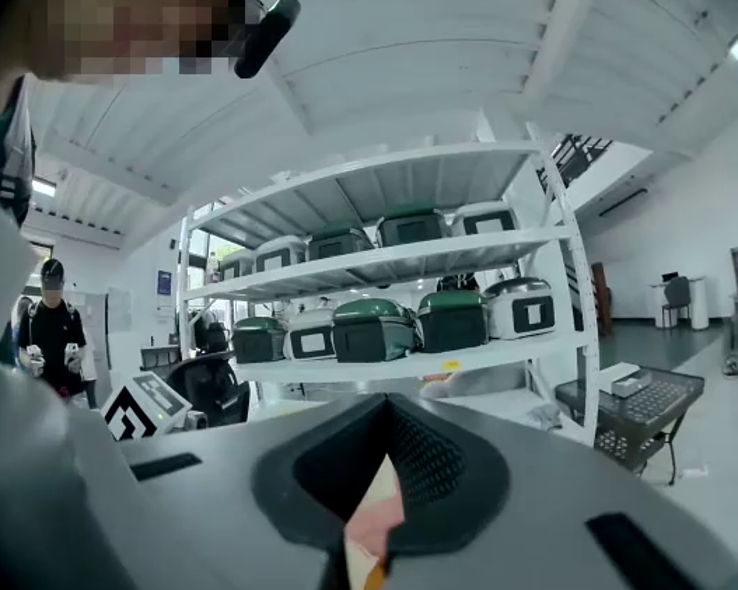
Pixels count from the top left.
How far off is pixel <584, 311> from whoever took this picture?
22.3 inches
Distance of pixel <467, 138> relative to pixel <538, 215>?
39.1 inches
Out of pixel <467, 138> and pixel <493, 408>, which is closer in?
pixel <493, 408>
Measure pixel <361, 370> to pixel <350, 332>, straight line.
6.9 inches
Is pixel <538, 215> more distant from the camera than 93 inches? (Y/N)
N
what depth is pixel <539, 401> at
34.5 inches
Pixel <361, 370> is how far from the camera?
29.5 inches
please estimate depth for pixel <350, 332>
34.2 inches
